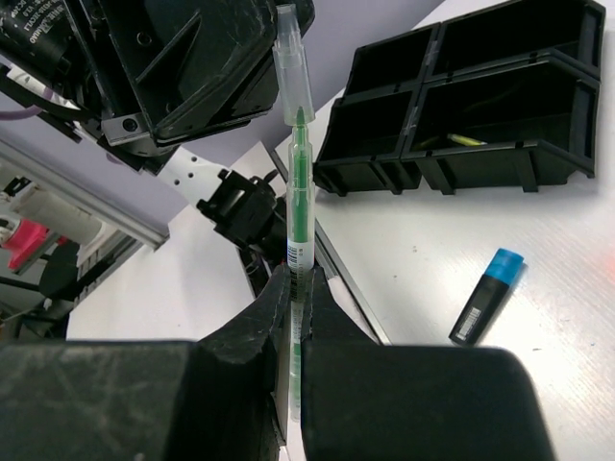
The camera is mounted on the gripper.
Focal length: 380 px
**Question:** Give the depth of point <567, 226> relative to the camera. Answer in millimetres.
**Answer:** 364 mm

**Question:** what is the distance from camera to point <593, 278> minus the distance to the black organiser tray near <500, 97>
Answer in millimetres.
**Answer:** -108 mm

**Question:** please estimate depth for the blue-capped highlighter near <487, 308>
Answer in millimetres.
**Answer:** 354 mm

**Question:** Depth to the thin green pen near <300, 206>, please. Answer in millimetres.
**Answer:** 132 mm

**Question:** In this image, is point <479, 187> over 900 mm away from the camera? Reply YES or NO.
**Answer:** NO

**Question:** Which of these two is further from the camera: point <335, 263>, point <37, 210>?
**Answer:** point <37, 210>

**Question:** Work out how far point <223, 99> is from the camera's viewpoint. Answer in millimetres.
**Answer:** 136 mm

